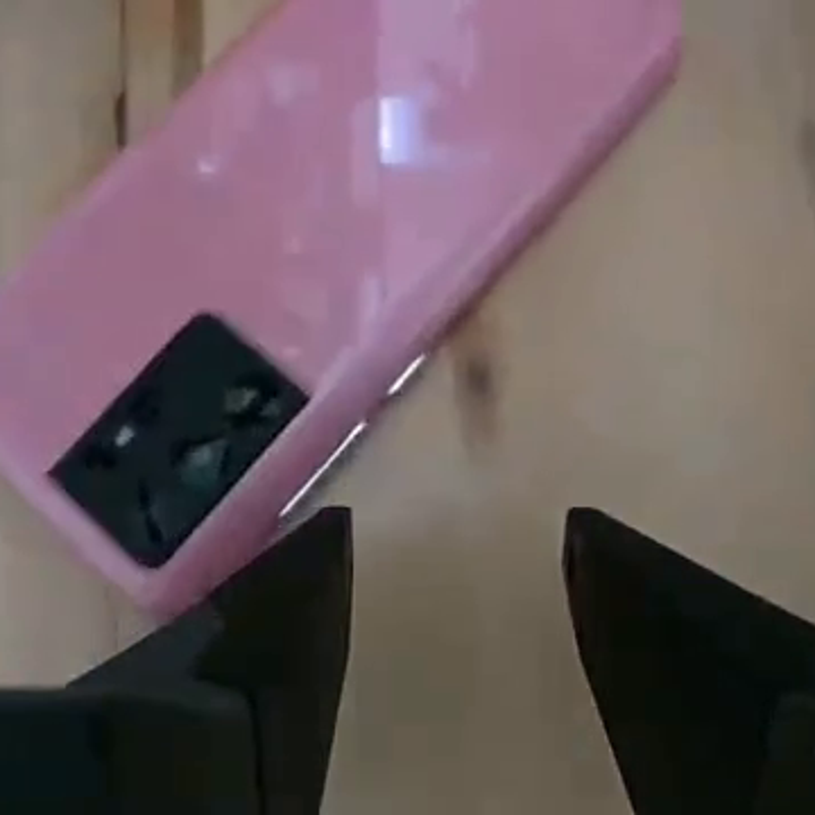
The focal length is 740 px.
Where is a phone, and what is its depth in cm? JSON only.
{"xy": [313, 252], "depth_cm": 14.0}
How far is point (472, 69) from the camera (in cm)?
14.7
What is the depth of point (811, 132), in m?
0.148
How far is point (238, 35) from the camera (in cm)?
16.5
